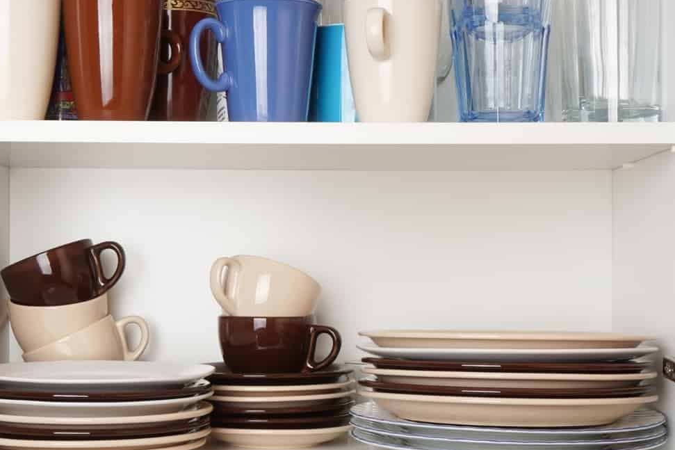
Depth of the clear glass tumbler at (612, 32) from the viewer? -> It's about 1.350 metres away.
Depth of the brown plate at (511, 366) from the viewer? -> It's about 1.271 metres away.
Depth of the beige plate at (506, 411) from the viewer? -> It's about 1.262 metres away.
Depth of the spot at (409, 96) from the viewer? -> It's about 1.307 metres away.
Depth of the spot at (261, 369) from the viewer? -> It's about 1.399 metres away.
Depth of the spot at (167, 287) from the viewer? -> It's about 1.510 metres away.
